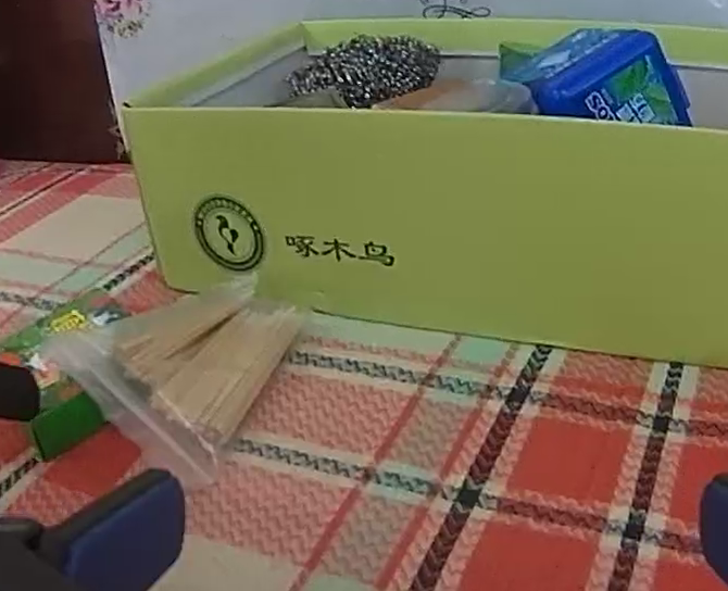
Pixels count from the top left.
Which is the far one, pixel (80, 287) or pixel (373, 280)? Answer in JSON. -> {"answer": "pixel (80, 287)"}
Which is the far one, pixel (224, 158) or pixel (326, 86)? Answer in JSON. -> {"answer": "pixel (326, 86)"}
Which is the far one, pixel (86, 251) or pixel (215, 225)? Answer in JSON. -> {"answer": "pixel (86, 251)"}
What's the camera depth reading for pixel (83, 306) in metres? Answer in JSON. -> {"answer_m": 0.324}
